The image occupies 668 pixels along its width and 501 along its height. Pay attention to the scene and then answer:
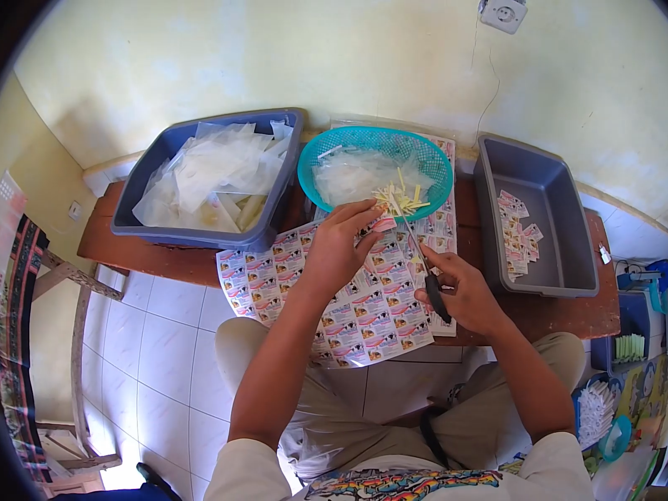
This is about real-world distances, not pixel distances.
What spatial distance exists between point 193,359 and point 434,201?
2.946 feet

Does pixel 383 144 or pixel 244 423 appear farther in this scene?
pixel 383 144

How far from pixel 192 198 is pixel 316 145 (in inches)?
11.48

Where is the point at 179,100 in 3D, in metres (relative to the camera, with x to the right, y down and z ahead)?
(-0.446, -0.426, 0.536)

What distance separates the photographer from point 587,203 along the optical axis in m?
0.50

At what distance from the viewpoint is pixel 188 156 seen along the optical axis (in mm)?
559

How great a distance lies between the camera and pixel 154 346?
2.555 ft

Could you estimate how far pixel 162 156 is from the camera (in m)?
0.62

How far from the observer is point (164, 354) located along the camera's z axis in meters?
0.76

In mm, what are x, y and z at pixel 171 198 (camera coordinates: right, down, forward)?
(-406, -131, 533)

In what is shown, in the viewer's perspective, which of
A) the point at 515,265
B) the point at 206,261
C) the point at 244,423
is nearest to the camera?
the point at 244,423

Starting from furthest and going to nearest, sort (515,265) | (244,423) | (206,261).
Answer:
(206,261) > (515,265) > (244,423)

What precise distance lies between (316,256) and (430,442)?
41.9cm

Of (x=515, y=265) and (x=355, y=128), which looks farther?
(x=355, y=128)

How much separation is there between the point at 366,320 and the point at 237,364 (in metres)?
0.25

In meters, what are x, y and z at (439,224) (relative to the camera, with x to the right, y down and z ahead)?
(0.238, -0.060, 0.545)

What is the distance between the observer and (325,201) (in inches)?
20.23

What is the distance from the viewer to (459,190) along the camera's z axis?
58.3 centimetres

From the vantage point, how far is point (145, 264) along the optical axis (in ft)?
1.89

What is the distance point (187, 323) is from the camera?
812 millimetres

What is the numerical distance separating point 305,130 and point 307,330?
52.7 cm

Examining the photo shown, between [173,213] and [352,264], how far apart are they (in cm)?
42.7
